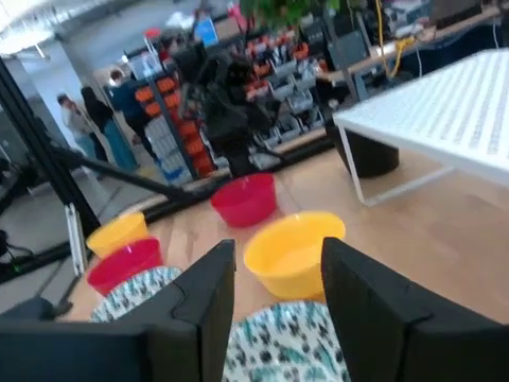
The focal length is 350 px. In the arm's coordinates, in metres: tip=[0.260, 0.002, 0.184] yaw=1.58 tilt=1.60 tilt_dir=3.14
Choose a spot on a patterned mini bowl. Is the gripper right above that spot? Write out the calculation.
Patterned mini bowl: pixel (136, 291)
Spot straight below the gripper: below the image
Offset right in the image: about -0.213 m
Offset up in the image: about 0.272 m
Image right, in the arm's axes = (cos(yaw), sin(yaw)) = (cos(1.58), sin(1.58)) = (-0.009, 1.000)
Image up, in the arm's axes = (-sin(yaw), cos(yaw)) = (-1.000, -0.009)
Move = offset right * image right + offset up * image up = -0.213 * (-0.009, 1.000) + 0.272 * (-1.000, -0.009) = (-0.270, -0.215) m
Goal = tip + move = (0.260, 0.002) + (-0.270, -0.215) = (-0.010, -0.213) m
Distance to move = sqrt((-0.270)^2 + (-0.215)^2) = 0.345 m
Lined up (within 0.02 m)? 0.345 >= 0.02, so no
